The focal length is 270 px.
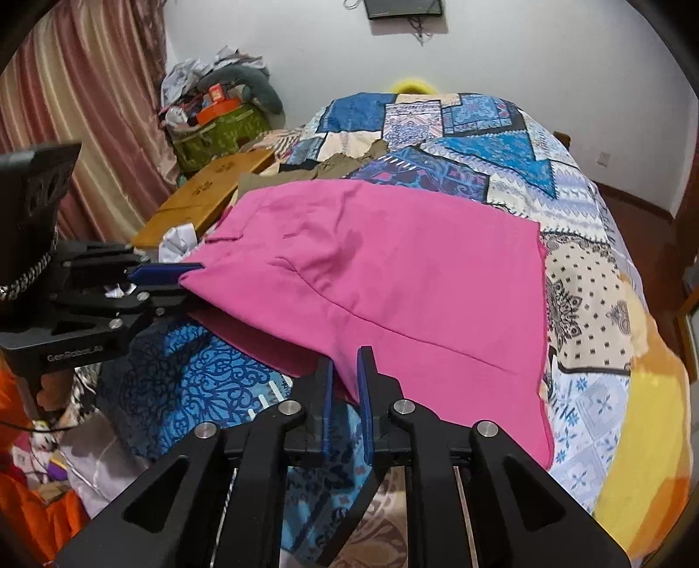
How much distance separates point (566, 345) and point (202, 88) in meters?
2.126

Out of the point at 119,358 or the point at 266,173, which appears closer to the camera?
the point at 119,358

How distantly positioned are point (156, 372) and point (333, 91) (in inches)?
69.47

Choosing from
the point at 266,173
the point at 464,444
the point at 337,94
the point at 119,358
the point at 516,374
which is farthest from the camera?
the point at 337,94

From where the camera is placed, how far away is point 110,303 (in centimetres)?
10.4

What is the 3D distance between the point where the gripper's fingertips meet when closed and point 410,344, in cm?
4.6

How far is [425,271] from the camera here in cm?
19.5

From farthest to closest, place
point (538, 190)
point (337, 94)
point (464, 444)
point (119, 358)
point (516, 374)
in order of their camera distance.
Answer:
point (337, 94)
point (538, 190)
point (119, 358)
point (516, 374)
point (464, 444)

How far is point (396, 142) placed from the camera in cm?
64.3

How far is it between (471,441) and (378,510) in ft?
0.231

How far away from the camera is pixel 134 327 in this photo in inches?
4.28

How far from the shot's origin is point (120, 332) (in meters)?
0.098

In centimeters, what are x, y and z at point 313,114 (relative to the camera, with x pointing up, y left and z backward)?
(116.7, 19.2, -151.9)

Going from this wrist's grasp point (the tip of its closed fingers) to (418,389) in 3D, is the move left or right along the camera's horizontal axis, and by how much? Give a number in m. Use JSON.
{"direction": "right", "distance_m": 0.041}

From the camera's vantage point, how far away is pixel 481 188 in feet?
1.149

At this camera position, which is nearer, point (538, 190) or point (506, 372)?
point (506, 372)

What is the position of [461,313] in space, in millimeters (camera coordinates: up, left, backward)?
(-16, -81, -170)

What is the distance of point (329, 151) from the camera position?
66.9 centimetres

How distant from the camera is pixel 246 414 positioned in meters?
0.125

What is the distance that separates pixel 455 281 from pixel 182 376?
20.2 cm

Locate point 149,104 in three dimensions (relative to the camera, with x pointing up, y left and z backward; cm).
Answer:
(132.4, 137.5, -120.0)

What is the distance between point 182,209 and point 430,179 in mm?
727

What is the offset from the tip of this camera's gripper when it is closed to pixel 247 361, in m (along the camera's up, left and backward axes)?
(-0.006, 0.057, -0.021)

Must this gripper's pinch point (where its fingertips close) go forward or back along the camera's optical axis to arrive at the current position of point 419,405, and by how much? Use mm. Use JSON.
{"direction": "back", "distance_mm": 51}

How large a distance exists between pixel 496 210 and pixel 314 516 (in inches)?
12.57

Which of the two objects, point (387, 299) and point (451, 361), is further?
point (387, 299)

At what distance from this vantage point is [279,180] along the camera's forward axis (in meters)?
0.572
